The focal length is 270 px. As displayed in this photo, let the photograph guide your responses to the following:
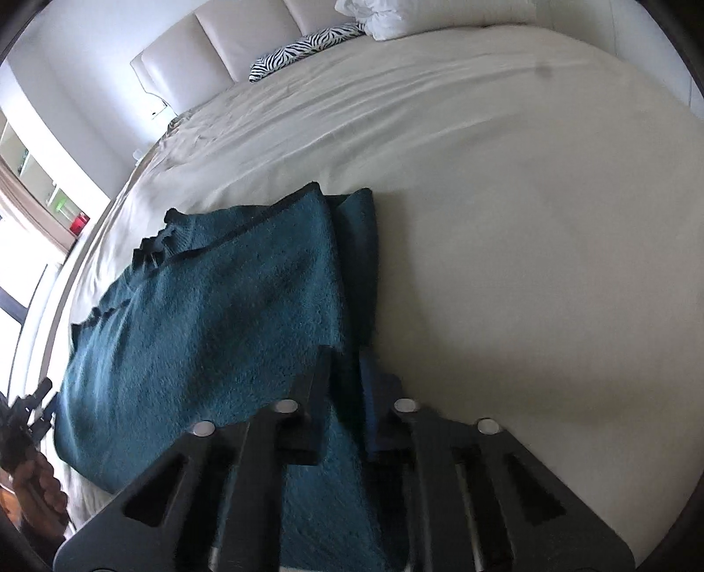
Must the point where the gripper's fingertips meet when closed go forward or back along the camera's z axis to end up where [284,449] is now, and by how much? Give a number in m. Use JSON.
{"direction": "back", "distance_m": 0.064}

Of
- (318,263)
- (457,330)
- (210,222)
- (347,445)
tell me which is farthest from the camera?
(210,222)

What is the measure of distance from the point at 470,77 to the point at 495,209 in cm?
28.0

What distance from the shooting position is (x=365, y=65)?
17.49 inches

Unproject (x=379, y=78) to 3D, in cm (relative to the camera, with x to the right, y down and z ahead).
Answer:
(5.8, -35.0, 36.5)

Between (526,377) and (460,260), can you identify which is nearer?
(526,377)

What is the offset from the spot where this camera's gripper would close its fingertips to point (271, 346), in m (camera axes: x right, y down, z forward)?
(-0.042, -0.003, 0.016)

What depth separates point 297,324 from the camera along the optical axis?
0.480ft

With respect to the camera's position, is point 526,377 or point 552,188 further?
point 552,188

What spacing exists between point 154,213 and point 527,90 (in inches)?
24.92

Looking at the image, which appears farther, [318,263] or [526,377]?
[318,263]

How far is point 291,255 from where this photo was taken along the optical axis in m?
0.173

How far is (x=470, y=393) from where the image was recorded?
0.113 m

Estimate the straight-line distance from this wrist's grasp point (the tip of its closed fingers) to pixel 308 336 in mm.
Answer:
25

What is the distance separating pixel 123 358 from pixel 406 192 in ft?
0.948

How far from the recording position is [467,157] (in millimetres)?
192

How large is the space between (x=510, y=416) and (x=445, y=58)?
543 millimetres

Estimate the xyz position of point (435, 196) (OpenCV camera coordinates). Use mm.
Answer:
(64, -64, 183)

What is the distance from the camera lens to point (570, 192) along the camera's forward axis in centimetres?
14.1

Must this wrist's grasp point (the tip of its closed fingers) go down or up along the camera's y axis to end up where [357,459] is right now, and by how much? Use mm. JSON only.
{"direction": "down", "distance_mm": 37}

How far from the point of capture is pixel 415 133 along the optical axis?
0.235m

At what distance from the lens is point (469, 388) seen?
0.377ft

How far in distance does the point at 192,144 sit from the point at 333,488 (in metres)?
0.839

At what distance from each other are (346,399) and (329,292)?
0.190 ft

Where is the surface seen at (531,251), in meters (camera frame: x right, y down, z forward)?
(0.110, -0.021, 0.135)

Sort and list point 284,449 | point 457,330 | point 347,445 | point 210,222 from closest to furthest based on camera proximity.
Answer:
point 284,449 → point 347,445 → point 457,330 → point 210,222

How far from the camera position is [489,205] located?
0.532ft
